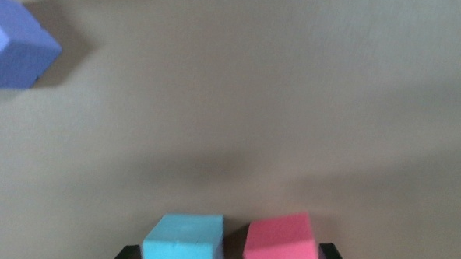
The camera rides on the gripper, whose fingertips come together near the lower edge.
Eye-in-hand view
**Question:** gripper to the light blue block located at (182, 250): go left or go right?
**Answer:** left

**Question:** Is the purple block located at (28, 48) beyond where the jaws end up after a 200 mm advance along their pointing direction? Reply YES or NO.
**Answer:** NO

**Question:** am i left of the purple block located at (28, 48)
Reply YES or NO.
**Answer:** NO

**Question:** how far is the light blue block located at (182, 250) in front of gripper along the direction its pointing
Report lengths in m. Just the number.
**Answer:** 0.088

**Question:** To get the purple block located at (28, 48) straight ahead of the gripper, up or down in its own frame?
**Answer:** up

